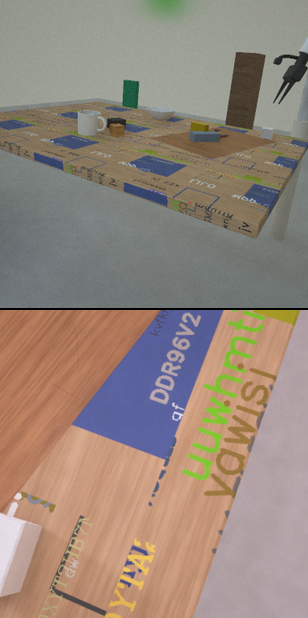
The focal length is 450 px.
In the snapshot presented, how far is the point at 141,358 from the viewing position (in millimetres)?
316

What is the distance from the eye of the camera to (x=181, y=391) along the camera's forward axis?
311mm

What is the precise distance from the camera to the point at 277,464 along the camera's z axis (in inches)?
40.71

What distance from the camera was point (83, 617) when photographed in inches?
11.12

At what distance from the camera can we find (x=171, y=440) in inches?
11.99

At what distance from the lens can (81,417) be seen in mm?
308

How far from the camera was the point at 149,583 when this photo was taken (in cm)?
28.7
